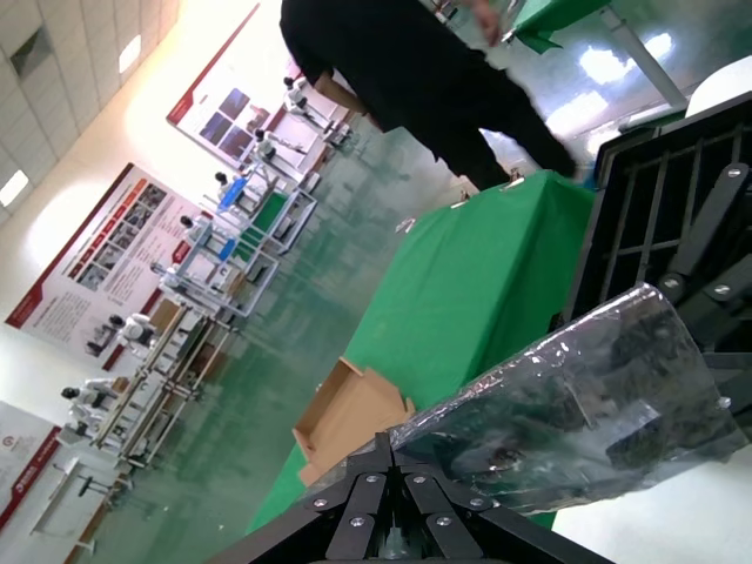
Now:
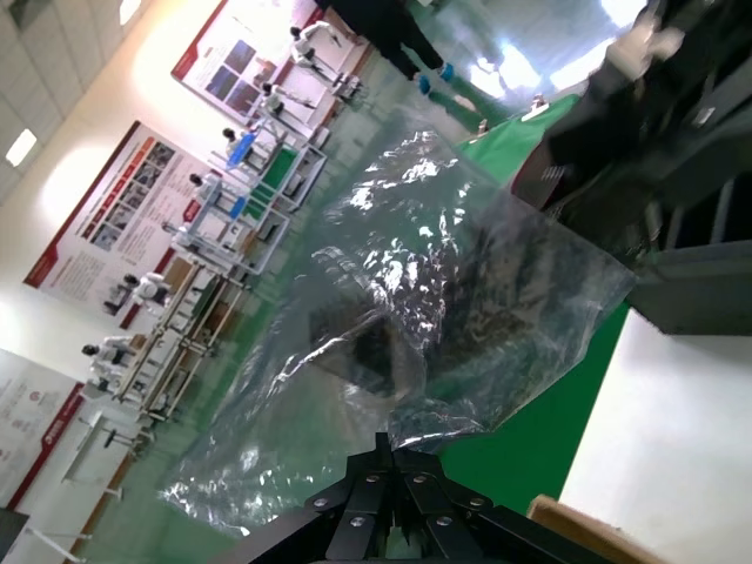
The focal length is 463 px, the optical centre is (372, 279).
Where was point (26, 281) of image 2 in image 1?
[8, 321]
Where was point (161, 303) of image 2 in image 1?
[146, 345]
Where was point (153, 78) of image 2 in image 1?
[148, 122]
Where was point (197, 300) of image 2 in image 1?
[184, 341]
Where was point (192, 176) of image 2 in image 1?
[182, 218]
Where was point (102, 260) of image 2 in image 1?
[88, 300]
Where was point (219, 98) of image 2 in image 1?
[212, 142]
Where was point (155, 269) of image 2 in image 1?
[141, 310]
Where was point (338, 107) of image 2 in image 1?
[329, 153]
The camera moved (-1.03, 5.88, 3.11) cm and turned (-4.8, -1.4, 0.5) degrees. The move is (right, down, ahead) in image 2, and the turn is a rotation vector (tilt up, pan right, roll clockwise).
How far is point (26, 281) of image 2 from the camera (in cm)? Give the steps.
In image 1: (8, 321)
Lens distortion: small
Corrected for the turn = (8, 321) rotated by (4.8, 1.4, -0.5) degrees = (28, 285)
Parallax in y = 285 - 281 = 4 px, too small to triangulate
Estimated depth ≈ 711.8 cm
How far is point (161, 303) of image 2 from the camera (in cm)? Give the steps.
In image 1: (146, 345)
Lens distortion: small
Corrected for the turn = (146, 345) rotated by (4.8, 1.4, -0.5) degrees = (162, 307)
Parallax in y = 307 - 303 = 4 px, too small to triangulate
Estimated depth ≈ 697.1 cm
